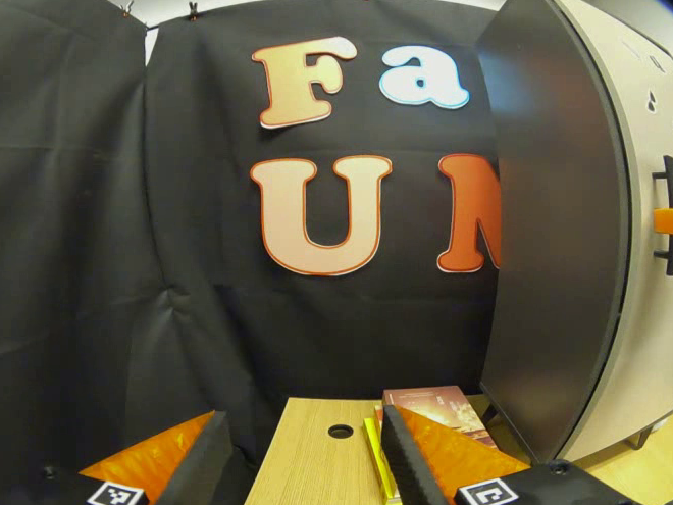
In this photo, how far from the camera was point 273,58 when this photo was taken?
0.74 metres

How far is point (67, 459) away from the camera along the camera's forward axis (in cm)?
34.1

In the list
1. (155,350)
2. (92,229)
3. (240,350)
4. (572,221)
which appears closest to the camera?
(572,221)

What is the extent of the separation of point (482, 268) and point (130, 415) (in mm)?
928

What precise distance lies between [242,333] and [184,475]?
31.04 inches

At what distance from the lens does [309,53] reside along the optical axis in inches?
28.93

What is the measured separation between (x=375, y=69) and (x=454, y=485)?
36.20 inches

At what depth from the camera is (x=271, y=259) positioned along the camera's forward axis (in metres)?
0.79

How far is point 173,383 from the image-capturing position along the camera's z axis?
69.2 cm

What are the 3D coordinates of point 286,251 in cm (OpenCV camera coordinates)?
(-12.1, -0.3, 77.5)

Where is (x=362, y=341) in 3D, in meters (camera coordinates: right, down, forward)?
(0.068, 0.248, 0.777)

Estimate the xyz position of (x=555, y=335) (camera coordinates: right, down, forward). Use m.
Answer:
(0.321, 0.127, 0.380)

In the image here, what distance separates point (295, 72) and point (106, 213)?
61.6cm

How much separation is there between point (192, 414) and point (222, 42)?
121.0cm

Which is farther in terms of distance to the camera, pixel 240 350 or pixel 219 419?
pixel 240 350

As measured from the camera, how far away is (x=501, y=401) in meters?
0.51

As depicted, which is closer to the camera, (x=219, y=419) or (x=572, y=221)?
(x=219, y=419)

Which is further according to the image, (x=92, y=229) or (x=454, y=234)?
(x=454, y=234)

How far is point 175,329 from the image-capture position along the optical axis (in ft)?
2.40

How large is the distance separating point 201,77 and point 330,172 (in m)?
0.50

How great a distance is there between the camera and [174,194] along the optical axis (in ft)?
2.39

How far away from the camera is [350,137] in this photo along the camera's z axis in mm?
742

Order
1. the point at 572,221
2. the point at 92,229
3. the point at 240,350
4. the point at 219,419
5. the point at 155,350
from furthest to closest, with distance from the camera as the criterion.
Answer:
the point at 240,350 > the point at 155,350 > the point at 92,229 > the point at 572,221 > the point at 219,419
